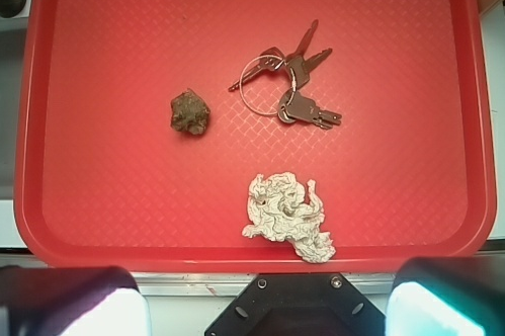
Operator: Planning a pinch grasp on the rock: how wide is it (meters)?
Robot: 0.031 metres
Operator: What's the depth of the tray in this frame (meters)?
Robot: 0.291 metres
Operator: how far is it the rock seen at (190,112) to the tray seen at (49,224)
Give it in meters.
Robot: 0.164 metres
